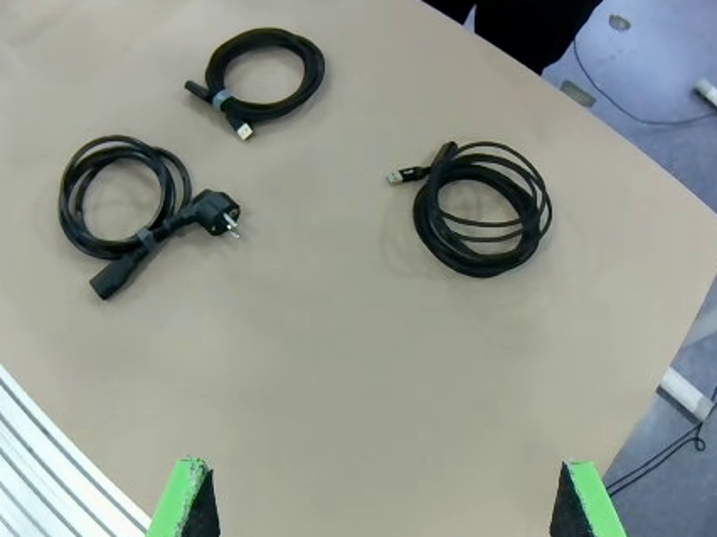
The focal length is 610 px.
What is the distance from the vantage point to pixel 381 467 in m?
0.497

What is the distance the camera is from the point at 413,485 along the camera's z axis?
0.492 meters

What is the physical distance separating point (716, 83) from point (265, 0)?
1.765 metres

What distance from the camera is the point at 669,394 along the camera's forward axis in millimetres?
1413

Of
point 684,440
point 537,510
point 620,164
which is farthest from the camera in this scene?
point 684,440

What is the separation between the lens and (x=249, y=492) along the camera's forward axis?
0.484m

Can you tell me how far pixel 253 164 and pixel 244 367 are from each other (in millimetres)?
201

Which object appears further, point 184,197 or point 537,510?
point 184,197

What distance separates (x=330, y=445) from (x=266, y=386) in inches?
2.94

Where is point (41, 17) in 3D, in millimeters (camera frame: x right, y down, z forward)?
(-399, -324, 662)

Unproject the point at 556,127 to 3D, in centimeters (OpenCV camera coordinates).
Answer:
(21.1, -15.5, 62.8)

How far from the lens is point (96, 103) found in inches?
24.18

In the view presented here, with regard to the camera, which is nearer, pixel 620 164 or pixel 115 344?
pixel 115 344

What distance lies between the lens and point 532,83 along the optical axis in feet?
2.124

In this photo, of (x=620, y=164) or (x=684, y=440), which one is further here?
(x=684, y=440)

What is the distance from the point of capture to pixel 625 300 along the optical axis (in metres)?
0.562

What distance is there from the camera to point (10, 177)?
58.0 centimetres

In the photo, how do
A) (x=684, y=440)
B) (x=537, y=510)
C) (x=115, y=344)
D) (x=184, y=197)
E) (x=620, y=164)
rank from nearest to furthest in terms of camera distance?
1. (x=537, y=510)
2. (x=115, y=344)
3. (x=184, y=197)
4. (x=620, y=164)
5. (x=684, y=440)

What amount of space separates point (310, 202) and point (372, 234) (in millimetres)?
67

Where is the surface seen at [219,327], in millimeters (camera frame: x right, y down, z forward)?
(-123, 51, 534)

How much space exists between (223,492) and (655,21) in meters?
2.102

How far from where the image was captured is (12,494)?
60.0 cm

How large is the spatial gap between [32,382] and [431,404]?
366mm
